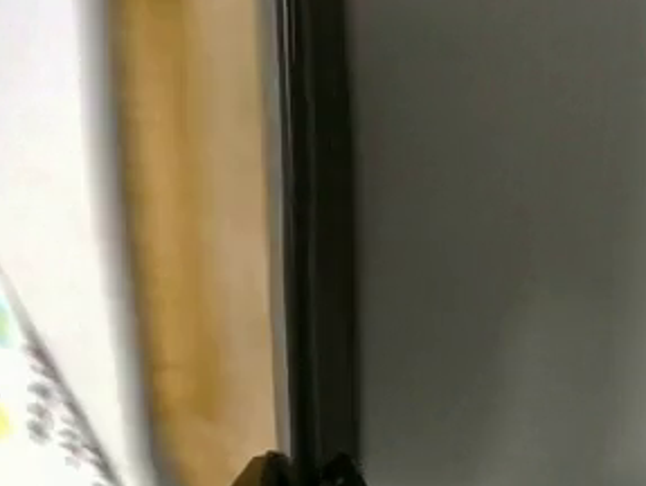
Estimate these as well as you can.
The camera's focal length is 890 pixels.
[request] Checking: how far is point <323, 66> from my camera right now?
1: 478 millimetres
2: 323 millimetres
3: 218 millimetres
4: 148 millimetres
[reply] 3: 218 millimetres
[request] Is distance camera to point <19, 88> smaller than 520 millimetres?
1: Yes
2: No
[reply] 1: Yes
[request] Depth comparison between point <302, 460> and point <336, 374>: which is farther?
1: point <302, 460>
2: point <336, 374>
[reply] 2: point <336, 374>
